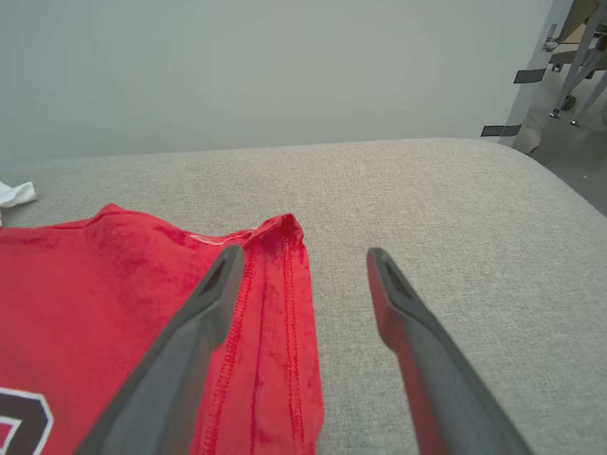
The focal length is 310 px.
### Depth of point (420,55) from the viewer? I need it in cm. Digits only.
47.8

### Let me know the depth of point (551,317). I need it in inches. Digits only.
7.7

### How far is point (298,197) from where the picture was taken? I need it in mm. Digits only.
286

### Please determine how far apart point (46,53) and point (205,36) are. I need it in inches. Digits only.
9.8

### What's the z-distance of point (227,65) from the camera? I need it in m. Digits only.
0.478

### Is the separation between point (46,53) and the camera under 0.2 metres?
No

